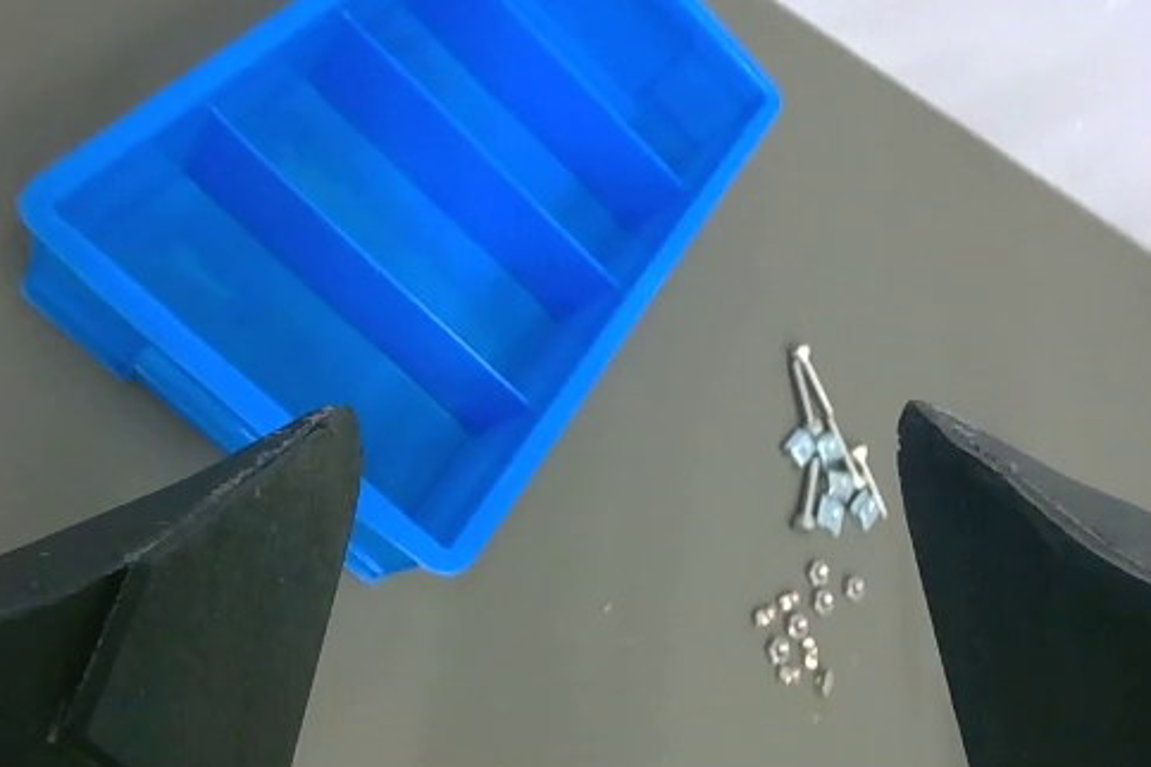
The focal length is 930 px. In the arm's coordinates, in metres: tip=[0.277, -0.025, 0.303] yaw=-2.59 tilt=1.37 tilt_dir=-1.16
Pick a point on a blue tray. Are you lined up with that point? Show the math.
Blue tray: pixel (408, 208)
Going straight down, the gripper lands at: (220, 619)
Offset right in the picture: about 0.052 m
Offset up in the picture: about 0.201 m
Picture right, in the arm's axes = (cos(yaw), sin(yaw)) = (cos(-2.59), sin(-2.59)) = (-0.852, -0.524)
Picture up, in the arm's axes = (-sin(yaw), cos(yaw)) = (0.524, -0.852)
Move = offset right * picture right + offset up * picture up = 0.052 * (-0.852, -0.524) + 0.201 * (0.524, -0.852) = (0.061, -0.199) m
New position = tip + move = (0.277, -0.025) + (0.061, -0.199) = (0.338, -0.224) m
Distance to move = sqrt(0.061^2 + (-0.199)^2) = 0.208 m
Lined up (within 0.02 m)? 0.208 >= 0.02, so no
